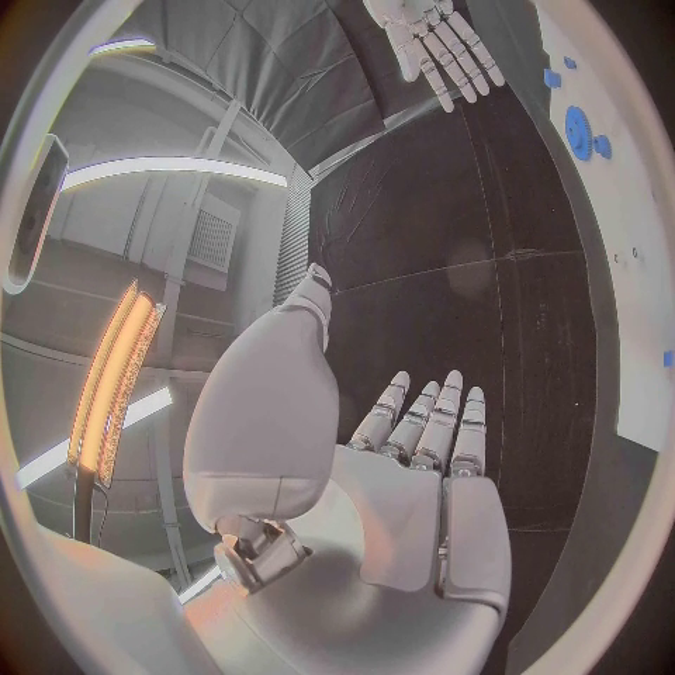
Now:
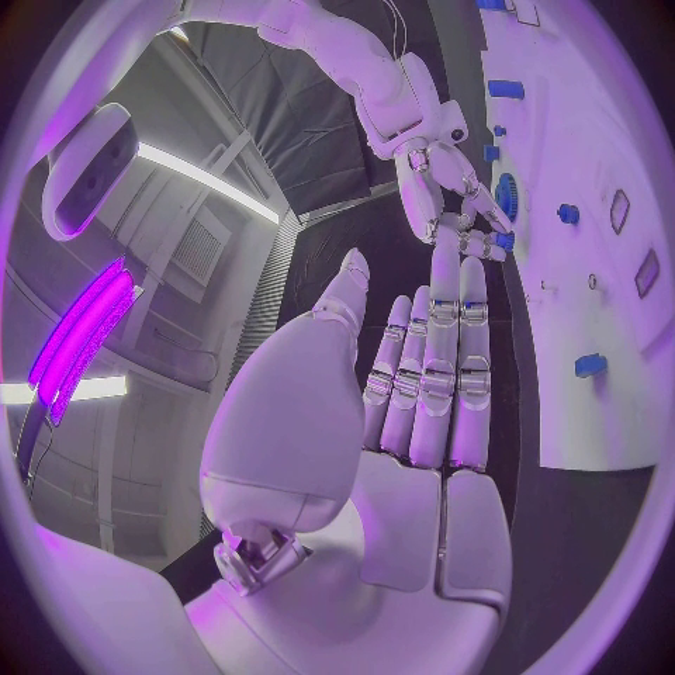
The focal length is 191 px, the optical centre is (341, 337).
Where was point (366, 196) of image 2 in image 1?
[380, 130]
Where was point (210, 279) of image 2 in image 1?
[229, 263]
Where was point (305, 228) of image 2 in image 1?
[318, 182]
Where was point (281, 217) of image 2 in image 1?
[289, 178]
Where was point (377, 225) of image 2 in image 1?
[399, 160]
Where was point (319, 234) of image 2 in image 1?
[336, 184]
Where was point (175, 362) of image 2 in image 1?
[211, 354]
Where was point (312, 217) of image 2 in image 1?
[324, 168]
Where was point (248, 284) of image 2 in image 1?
[269, 256]
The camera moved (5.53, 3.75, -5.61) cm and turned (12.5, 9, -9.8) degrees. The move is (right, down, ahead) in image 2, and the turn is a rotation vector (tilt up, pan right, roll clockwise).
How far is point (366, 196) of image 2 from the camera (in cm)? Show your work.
Match in image 1: (380, 130)
Lens distortion: too large to triangulate
Depth ≈ 115.2 cm
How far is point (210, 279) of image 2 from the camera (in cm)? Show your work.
Match in image 1: (229, 263)
Lens distortion: too large to triangulate
Depth ≈ 180.1 cm
